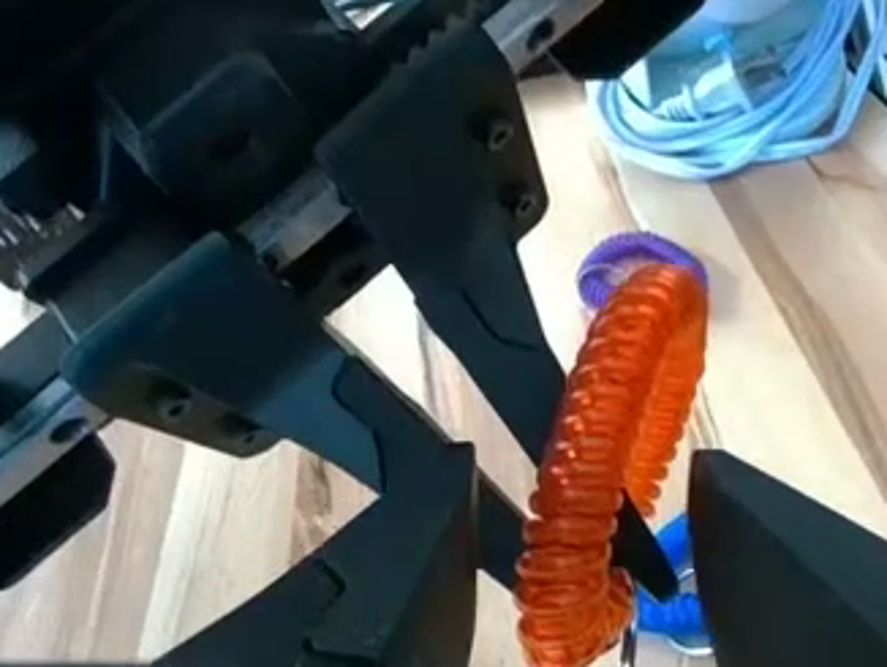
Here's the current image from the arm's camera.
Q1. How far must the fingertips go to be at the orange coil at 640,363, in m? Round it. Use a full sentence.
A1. Distance from the claw tips to the orange coil at 640,363 is estimated at 0.02 m.

